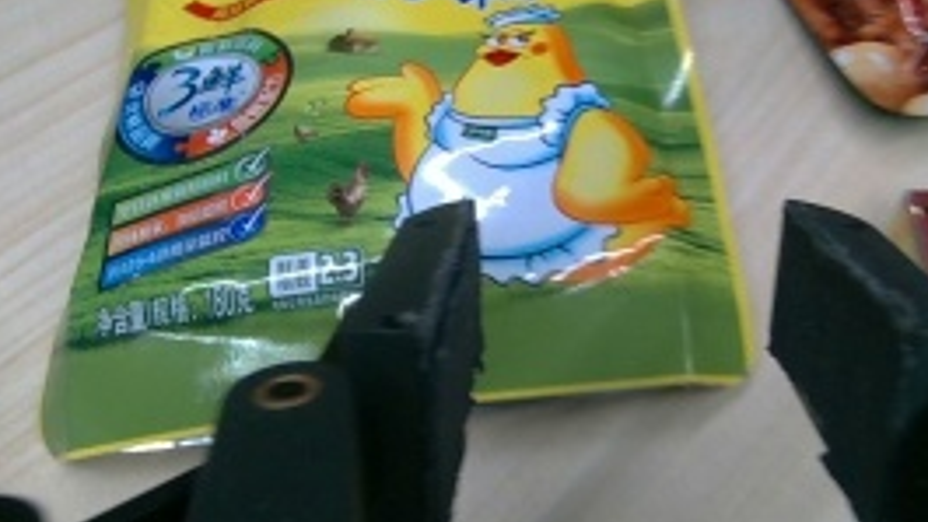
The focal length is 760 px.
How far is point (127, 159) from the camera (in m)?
0.165
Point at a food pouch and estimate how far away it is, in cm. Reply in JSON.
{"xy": [407, 36], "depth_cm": 18.2}
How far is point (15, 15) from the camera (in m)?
0.220
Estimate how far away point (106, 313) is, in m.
0.149
